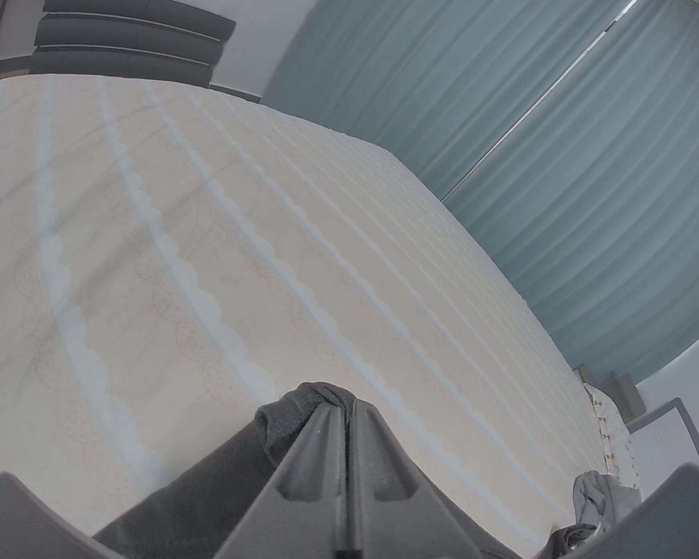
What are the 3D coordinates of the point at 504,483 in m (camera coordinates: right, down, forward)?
(0.171, 0.225, 0.195)

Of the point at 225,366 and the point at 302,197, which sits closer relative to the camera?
the point at 225,366

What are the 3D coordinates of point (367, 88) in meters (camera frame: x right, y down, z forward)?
(0.112, -1.157, 1.266)

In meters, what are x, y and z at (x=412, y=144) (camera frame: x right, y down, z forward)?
(0.352, -0.761, 1.260)

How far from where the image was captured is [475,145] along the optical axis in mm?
1096

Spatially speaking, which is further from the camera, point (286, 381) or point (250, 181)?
point (250, 181)

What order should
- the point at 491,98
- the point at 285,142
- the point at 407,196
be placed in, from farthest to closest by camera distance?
the point at 491,98
the point at 407,196
the point at 285,142

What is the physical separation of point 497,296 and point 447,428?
0.525 meters

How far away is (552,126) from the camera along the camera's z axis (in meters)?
0.866

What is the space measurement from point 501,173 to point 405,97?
678mm

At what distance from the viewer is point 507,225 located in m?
1.142

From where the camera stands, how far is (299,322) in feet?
0.603

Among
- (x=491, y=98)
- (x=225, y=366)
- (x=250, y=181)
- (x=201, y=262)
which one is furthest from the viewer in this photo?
(x=491, y=98)

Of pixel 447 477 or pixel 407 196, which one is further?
pixel 407 196

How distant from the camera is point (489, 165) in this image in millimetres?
1096

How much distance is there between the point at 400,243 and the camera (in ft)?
1.307

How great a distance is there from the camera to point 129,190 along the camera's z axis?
0.151m

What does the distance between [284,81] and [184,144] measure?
1.900 m

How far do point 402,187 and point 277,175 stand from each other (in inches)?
19.56

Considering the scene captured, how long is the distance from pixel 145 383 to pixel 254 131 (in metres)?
0.393

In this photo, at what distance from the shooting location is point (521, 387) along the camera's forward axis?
0.365 metres

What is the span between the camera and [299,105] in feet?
5.038

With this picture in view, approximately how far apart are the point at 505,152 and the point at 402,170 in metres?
0.628
